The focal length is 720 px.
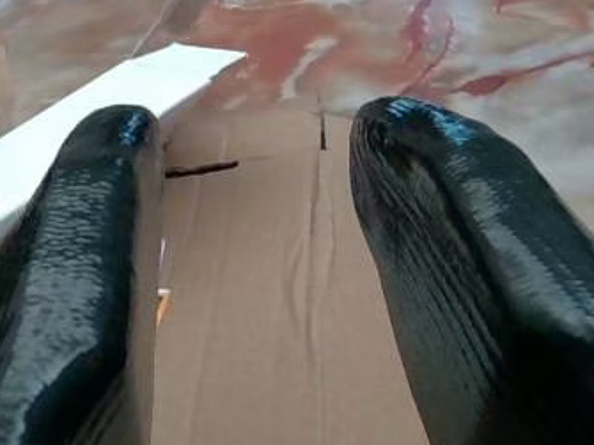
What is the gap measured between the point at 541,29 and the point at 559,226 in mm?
314

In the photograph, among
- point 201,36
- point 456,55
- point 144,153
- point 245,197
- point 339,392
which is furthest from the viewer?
point 201,36

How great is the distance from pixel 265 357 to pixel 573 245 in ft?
0.477

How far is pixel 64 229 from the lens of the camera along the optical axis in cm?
6.2

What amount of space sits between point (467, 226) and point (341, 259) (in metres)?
0.165

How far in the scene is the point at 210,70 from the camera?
0.939 ft

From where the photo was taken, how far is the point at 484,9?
38.1 cm

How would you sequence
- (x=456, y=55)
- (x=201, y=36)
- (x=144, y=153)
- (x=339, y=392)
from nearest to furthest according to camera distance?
(x=144, y=153) < (x=339, y=392) < (x=456, y=55) < (x=201, y=36)

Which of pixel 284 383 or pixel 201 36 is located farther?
pixel 201 36

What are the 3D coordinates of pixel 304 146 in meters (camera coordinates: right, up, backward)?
(0.001, 0.029, -0.279)

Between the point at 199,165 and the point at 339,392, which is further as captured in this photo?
the point at 199,165

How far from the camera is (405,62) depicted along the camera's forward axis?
0.349 meters

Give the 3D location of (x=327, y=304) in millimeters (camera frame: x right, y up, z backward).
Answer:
(8, -24, -218)

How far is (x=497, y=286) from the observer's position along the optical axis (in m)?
0.064

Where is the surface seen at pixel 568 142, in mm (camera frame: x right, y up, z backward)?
(97, 30, -281)

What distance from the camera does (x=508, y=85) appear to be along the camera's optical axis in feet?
1.046

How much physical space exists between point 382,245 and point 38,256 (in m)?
0.047

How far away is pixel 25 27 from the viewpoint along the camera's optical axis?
49.3cm

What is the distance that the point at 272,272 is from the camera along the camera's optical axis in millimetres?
230

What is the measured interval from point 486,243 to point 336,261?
0.545ft

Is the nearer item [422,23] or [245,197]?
[245,197]

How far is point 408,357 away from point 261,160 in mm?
192

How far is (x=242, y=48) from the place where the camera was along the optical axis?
0.394 meters
